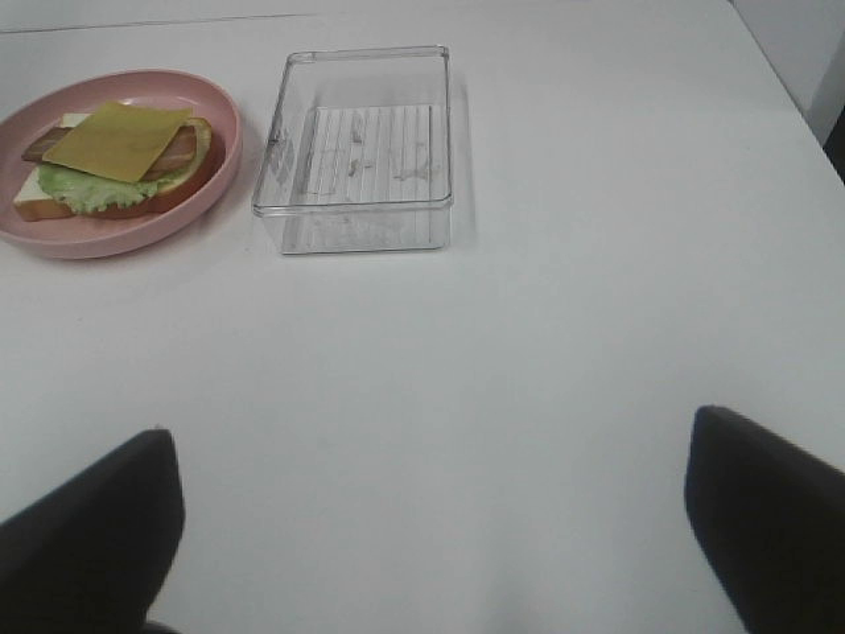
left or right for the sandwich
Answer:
left
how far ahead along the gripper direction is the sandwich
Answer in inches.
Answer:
approximately 14.9 inches
